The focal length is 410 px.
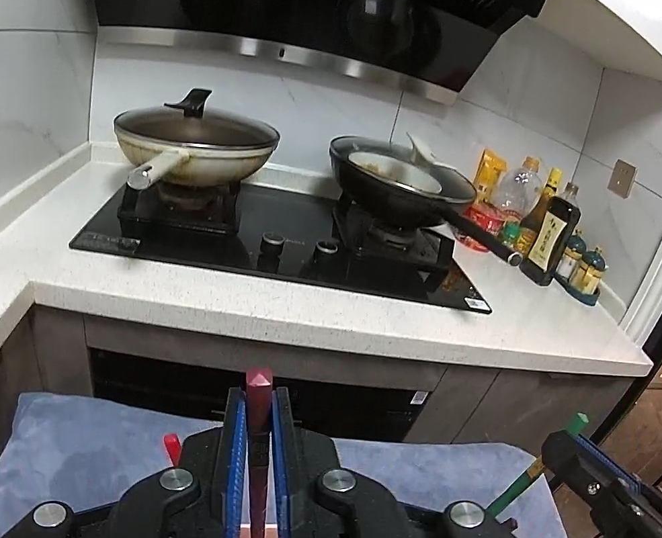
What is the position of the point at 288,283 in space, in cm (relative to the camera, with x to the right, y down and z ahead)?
(-6.7, 2.3, 65.0)

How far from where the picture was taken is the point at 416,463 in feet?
1.528

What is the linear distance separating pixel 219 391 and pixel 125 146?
451mm

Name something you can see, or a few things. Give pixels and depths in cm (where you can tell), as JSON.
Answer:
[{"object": "dark red chopstick", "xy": [257, 500]}, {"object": "black pan", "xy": [398, 178]}, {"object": "black hob", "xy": [276, 252], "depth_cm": 68.2}, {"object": "lidded wok", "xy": [196, 144], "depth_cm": 63.1}, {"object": "blue mat", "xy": [69, 460], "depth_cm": 32.7}]

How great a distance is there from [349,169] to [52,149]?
63.2 centimetres

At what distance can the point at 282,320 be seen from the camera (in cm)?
56.3

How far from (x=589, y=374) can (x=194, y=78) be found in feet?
3.765

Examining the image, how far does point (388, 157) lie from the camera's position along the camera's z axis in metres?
0.926

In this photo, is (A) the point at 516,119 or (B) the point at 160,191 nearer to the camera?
(B) the point at 160,191

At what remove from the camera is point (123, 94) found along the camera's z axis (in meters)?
0.884

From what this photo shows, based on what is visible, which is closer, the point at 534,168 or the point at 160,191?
the point at 160,191

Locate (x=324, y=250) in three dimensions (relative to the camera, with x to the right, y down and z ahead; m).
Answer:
(-0.010, -0.032, 0.693)

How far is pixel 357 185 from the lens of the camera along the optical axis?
2.537ft

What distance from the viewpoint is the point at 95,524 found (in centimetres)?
5.9

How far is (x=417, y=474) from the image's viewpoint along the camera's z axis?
0.451 meters

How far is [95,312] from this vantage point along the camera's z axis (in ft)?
1.669

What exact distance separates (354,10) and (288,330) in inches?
26.64

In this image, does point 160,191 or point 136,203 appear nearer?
point 136,203
